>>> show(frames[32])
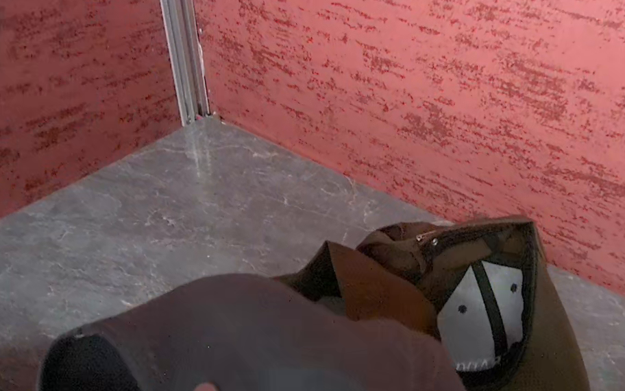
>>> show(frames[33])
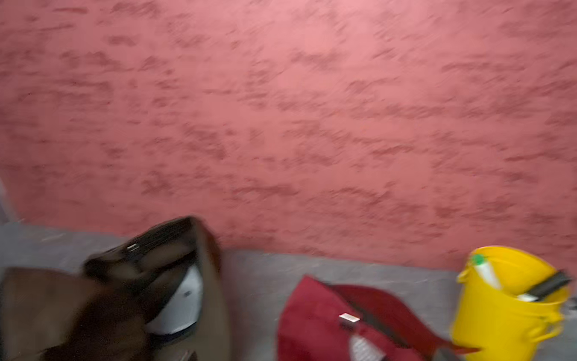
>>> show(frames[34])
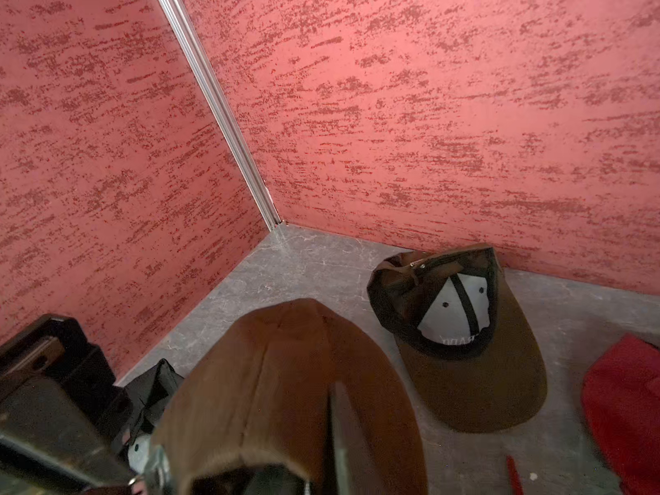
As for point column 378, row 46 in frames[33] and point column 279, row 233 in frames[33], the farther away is point column 279, row 233 in frames[33].
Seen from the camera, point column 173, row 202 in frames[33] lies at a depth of 58.6 centimetres.
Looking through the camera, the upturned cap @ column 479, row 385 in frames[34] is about 35.3 centimetres away.
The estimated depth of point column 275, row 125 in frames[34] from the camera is 62.5 centimetres.
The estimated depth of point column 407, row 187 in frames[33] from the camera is 44.1 centimetres.
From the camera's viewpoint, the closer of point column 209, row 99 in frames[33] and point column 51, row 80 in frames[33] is point column 209, row 99 in frames[33].
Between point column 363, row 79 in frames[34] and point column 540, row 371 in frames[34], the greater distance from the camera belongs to point column 363, row 79 in frames[34].
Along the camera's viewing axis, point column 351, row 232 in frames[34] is 71.7 centimetres out.
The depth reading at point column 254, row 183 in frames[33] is 51.7 centimetres.
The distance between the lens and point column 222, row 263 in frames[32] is 55.5 centimetres.
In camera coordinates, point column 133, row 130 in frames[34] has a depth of 56.0 centimetres.
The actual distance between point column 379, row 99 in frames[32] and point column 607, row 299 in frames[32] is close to 36.0 centimetres.
